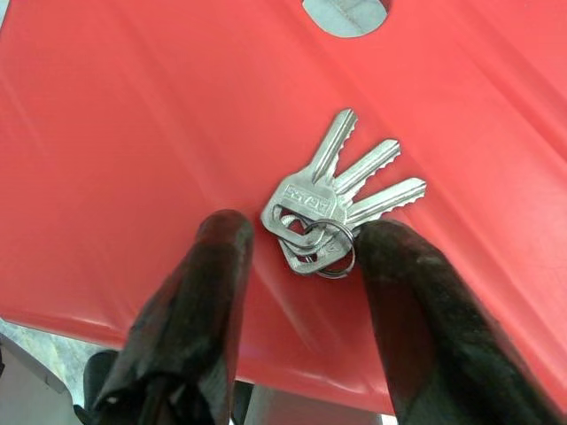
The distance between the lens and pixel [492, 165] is 11.0 cm.
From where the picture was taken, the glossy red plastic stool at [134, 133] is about 12.1 cm away.
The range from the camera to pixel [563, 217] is 10.5 cm.
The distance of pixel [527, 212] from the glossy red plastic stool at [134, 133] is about 12.8 cm.
